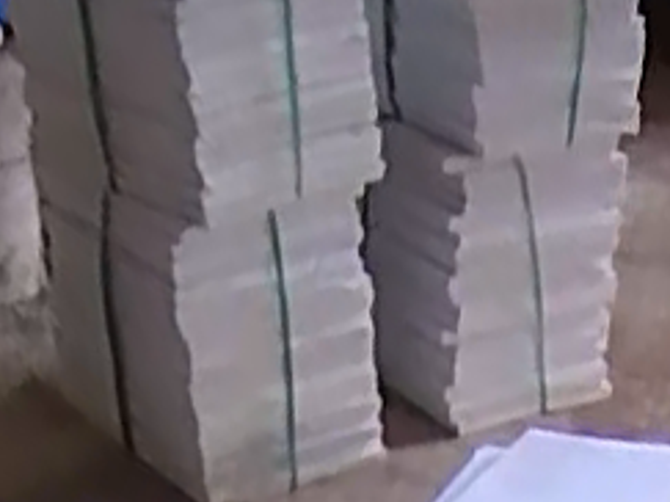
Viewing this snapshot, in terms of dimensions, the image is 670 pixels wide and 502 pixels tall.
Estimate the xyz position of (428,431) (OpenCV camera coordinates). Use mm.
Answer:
(78, 150, 1379)

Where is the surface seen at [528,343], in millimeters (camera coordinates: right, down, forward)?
(156, 75, 1336)

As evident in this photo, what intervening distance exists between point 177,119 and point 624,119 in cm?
37.7

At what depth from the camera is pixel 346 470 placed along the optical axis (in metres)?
1.308

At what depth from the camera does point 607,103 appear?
1312 millimetres

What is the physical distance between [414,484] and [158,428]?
0.666 ft

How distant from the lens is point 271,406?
1270mm

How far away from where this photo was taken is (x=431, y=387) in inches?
54.84

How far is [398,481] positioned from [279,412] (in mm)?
112

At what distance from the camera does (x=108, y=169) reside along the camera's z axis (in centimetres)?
129.3

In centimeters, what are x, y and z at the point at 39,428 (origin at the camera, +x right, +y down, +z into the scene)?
(-27.1, 16.4, 155.7)

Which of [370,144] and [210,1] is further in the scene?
[370,144]

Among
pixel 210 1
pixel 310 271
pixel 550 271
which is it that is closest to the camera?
pixel 210 1

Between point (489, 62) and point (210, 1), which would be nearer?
point (210, 1)

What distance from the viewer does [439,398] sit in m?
1.382

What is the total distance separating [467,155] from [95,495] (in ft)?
1.511

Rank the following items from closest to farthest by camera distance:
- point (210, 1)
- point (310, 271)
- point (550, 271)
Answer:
1. point (210, 1)
2. point (310, 271)
3. point (550, 271)

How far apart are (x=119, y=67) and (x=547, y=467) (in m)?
0.449

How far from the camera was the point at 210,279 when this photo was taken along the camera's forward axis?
1.216m

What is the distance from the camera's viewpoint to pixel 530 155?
1340 millimetres

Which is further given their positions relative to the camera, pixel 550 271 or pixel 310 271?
pixel 550 271

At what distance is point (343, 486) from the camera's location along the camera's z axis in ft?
4.240

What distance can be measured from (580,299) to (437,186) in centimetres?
15.4
